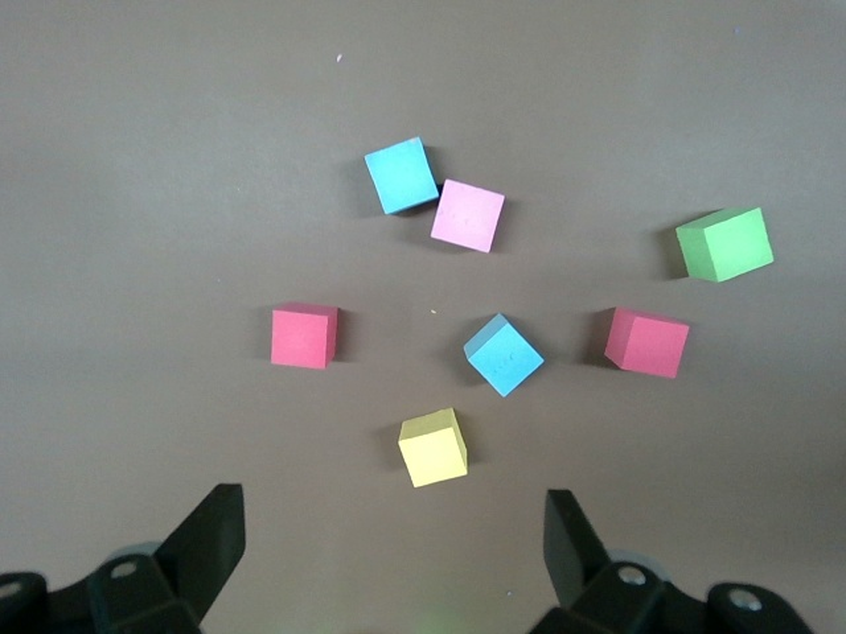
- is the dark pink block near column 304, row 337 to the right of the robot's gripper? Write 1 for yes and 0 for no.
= 0
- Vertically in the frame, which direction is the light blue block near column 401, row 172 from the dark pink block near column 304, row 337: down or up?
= up
